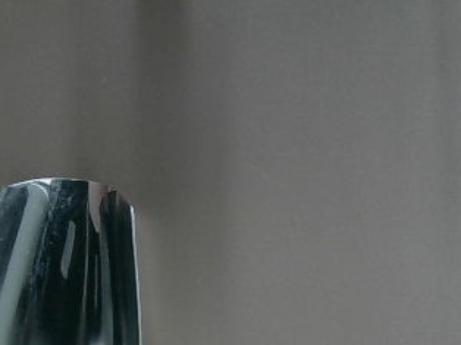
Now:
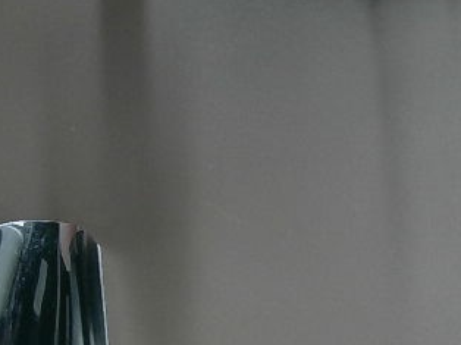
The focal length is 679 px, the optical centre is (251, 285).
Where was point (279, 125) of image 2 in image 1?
[328, 83]
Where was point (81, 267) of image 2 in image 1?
[112, 230]
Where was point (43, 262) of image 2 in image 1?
[70, 223]
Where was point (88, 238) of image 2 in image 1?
[121, 199]
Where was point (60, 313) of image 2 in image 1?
[89, 279]
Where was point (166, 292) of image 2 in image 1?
[201, 260]
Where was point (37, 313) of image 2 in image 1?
[64, 277]
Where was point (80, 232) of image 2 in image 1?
[111, 193]
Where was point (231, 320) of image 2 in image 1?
[269, 292]
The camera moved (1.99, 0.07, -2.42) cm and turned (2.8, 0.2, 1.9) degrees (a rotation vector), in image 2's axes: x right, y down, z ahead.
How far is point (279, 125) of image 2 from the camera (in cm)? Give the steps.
In image 1: (328, 83)
Lens distortion: small
Without the rotation = (328, 83) rotated by (-2.8, -0.2, -1.9) degrees = (318, 116)
Parallax in x = 318 - 279 = 39 px
Pixels from centre = 318 - 251 = 67 px
Depth = (focal length * move right - pixels from centre * move ahead) / parallax = (679 * 1.99 - 67 * (-2.42)) / 39 = (1351.21 - (-162.14)) / 39 = 1513.35 / 39 = 38.8 cm
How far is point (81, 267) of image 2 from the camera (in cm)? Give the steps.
In image 1: (112, 230)
Lens distortion: small
Without the rotation = (112, 230) rotated by (-2.8, -0.2, -1.9) degrees = (109, 268)
Parallax in x = 109 - 81 = 28 px
Pixels from centre = 109 - 251 = -142 px
Depth = (focal length * move right - pixels from centre * move ahead) / parallax = (679 * 1.99 - (-142) * (-2.42)) / 28 = (1351.21 - 343.64) / 28 = 1007.57 / 28 = 36.0 cm
